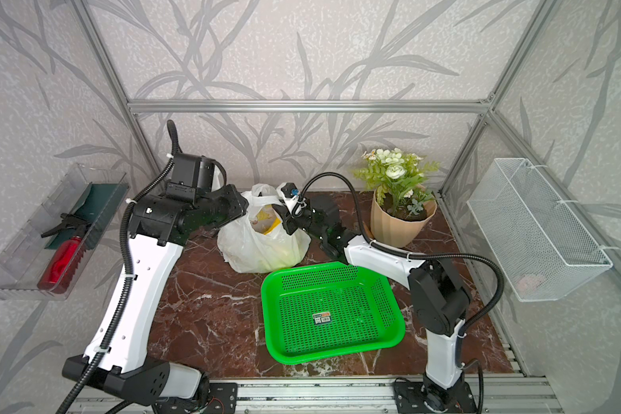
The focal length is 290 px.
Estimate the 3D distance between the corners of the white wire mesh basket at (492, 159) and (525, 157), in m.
0.10
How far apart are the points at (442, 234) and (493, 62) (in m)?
0.58
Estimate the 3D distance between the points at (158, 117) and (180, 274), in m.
0.54
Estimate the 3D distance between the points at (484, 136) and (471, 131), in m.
0.04
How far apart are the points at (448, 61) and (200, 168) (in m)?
0.83
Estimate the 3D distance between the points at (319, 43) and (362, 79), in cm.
17.7
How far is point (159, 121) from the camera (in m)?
1.01
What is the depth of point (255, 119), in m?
1.02
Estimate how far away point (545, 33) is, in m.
0.77
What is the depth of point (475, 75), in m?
0.90
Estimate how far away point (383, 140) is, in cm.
108.9
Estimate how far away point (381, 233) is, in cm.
99.4
